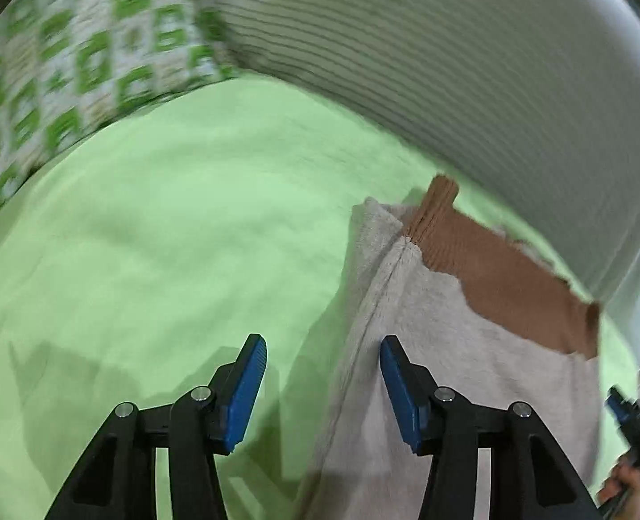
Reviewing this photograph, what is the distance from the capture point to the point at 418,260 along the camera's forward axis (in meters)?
0.169

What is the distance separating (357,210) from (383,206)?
0.020 m

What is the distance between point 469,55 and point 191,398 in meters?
0.301

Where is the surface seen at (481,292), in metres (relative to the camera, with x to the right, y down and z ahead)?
(0.119, 0.024, 0.177)

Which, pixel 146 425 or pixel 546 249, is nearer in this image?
pixel 146 425

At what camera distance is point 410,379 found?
89 mm

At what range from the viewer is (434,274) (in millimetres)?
170

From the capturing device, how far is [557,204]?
22.1 cm

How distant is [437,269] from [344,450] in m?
0.127

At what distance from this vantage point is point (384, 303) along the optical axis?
5.44 inches

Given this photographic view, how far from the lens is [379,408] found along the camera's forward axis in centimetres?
11.5

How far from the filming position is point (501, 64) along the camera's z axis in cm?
15.7

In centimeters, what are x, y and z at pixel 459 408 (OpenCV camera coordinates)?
(4.2, 4.5, 6.7)

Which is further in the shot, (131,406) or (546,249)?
(546,249)

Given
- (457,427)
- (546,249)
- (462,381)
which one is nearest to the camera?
(457,427)

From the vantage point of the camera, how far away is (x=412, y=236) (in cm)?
17.3

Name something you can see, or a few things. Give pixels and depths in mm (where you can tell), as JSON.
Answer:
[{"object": "brown ribbed band", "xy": [507, 282]}, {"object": "small beige garment", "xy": [462, 372], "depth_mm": 141}, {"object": "green-and-white patterned pillow", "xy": [61, 68]}, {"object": "light green sheet", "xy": [150, 260]}]

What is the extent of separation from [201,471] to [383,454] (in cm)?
9.5
